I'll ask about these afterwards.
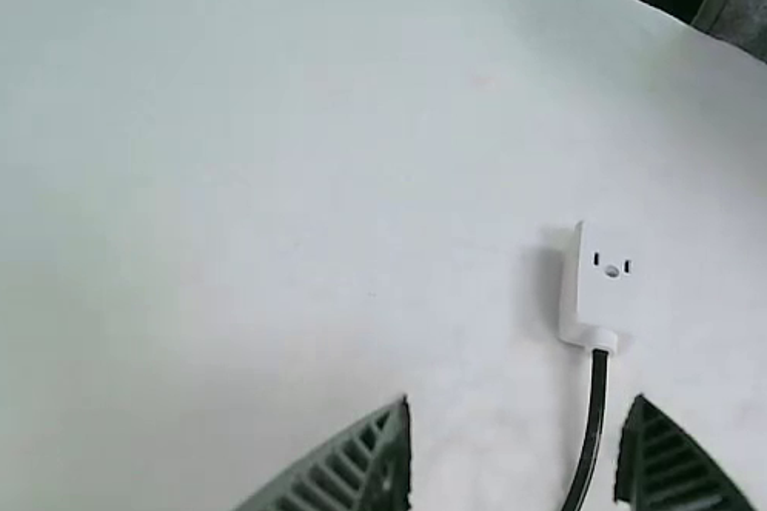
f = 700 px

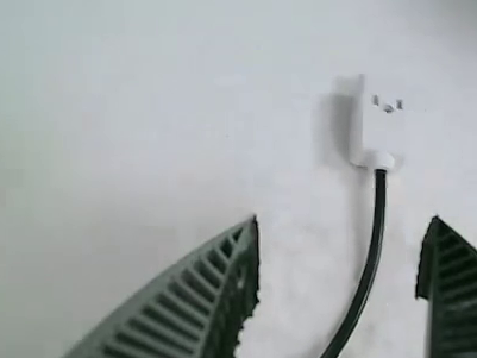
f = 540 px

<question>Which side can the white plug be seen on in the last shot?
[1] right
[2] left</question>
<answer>[1] right</answer>
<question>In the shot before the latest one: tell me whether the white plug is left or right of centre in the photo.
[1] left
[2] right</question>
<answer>[2] right</answer>
